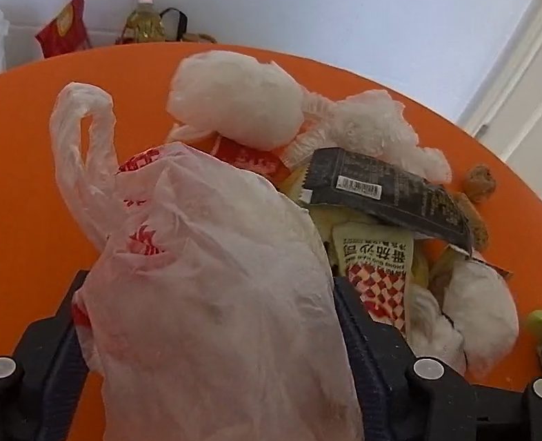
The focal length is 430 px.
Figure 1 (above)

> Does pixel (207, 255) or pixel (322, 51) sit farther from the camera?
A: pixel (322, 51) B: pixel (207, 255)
A
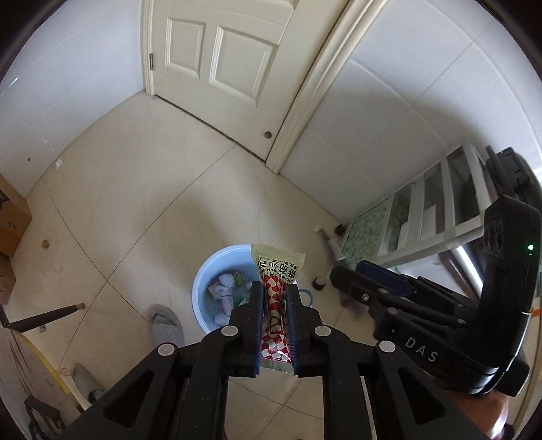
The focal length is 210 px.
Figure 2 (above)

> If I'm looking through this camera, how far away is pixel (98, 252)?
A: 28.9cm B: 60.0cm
B
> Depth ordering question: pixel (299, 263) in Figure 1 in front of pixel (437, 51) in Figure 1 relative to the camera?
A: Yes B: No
A
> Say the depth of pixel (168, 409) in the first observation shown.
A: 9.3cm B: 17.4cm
A
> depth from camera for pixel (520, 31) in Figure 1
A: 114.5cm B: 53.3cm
A
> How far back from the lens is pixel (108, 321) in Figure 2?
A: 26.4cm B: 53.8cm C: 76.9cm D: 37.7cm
B
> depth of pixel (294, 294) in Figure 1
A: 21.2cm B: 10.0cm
B
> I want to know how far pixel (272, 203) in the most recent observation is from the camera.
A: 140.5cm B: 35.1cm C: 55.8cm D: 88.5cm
D
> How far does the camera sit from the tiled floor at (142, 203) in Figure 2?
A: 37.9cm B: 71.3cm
B
